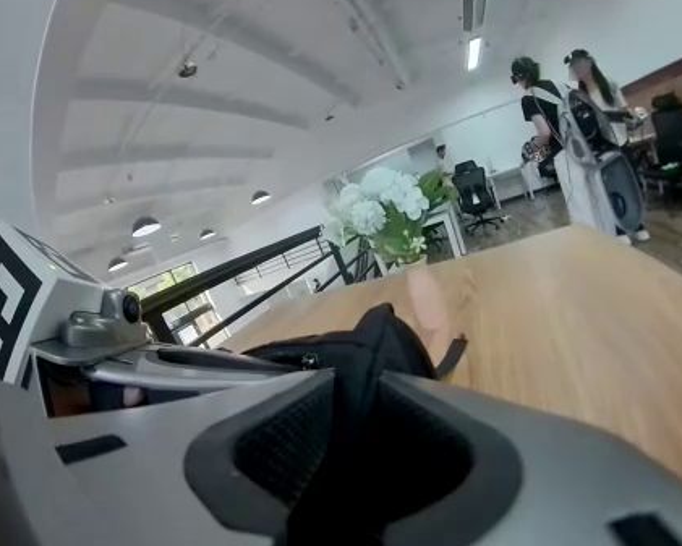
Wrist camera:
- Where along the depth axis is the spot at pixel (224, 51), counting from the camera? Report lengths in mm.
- about 2207 mm
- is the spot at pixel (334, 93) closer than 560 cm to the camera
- yes
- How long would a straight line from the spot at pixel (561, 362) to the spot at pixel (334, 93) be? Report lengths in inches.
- about 207.3 in
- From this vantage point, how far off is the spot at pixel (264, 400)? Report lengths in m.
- about 0.076 m
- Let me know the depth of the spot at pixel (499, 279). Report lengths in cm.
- about 46.2 cm
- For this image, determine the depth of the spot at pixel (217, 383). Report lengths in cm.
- about 10.2 cm
